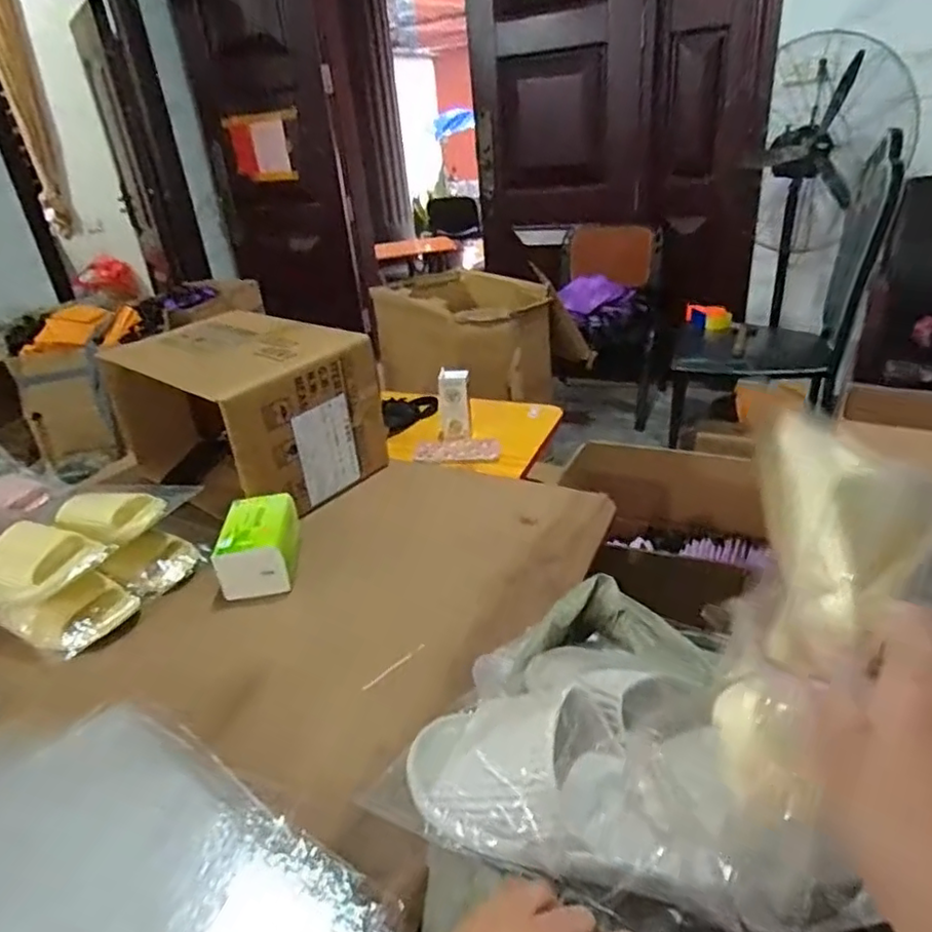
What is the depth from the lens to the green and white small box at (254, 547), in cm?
89.4
